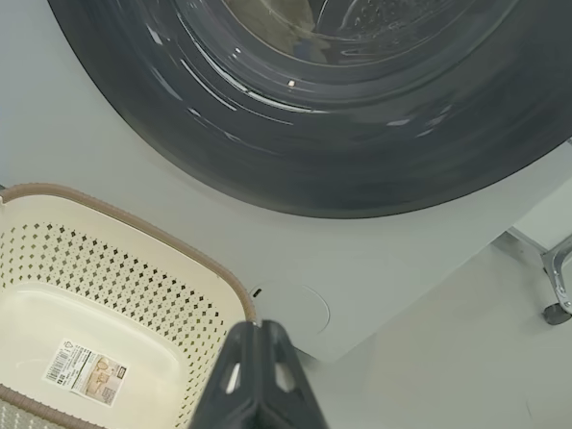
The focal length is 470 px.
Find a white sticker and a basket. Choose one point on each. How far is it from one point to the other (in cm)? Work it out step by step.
White sticker: pixel (83, 371), depth ≈ 52.9 cm
Basket: pixel (74, 312), depth ≈ 57.0 cm
Difference in the image plane ≈ 6.8 cm
Depth difference = 57.0 − 52.9 = 4.1 cm
Total distance = √(difference in the image plane² + depth difference²) = √(6.8² + 4.1²) = 7.9 cm
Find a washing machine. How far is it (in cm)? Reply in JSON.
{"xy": [326, 95], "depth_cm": 43.7}
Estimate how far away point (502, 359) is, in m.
0.963
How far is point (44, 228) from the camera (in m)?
0.520
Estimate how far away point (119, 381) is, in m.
0.540
